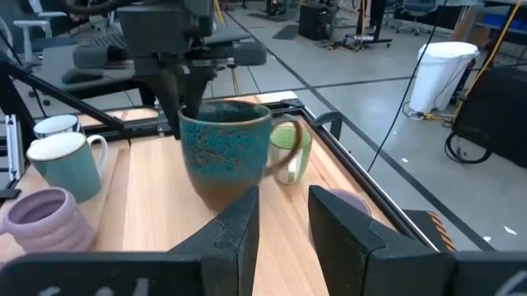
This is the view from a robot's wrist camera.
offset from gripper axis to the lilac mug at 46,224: left: 12.3in, down: 6.8in
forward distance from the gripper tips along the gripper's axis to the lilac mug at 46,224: 8.6in
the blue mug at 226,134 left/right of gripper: left
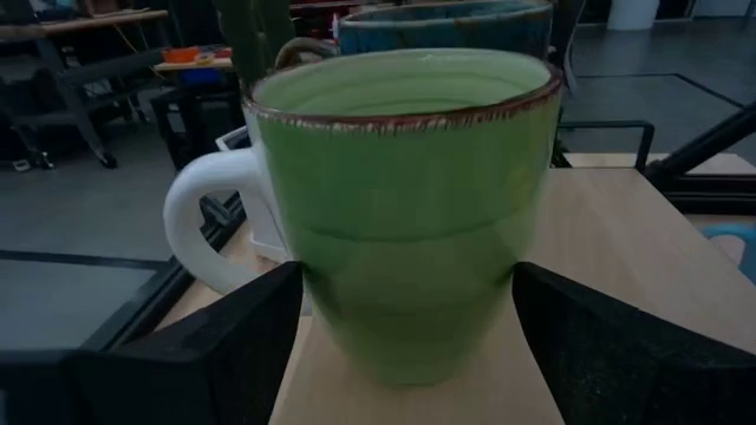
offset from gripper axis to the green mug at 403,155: left: 0.2in, up: 1.6in
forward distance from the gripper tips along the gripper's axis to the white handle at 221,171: 0.4in
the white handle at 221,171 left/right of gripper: left
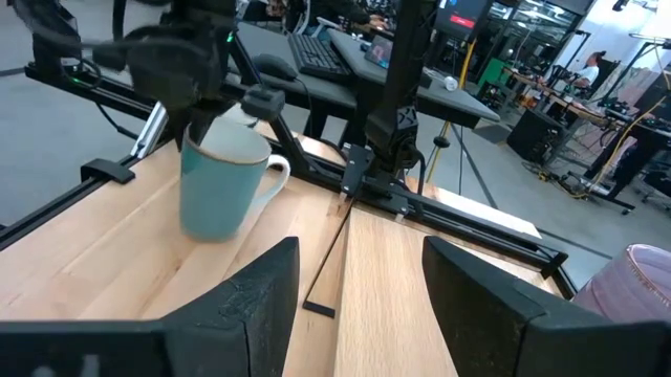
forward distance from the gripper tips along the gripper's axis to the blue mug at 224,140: 11.8in
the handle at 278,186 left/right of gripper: left
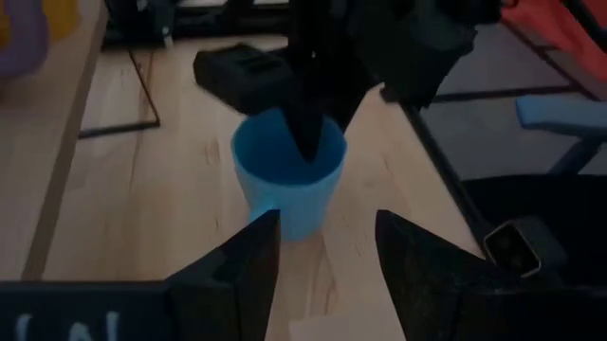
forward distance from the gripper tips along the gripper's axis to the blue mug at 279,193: 3.7in
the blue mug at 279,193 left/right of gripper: left
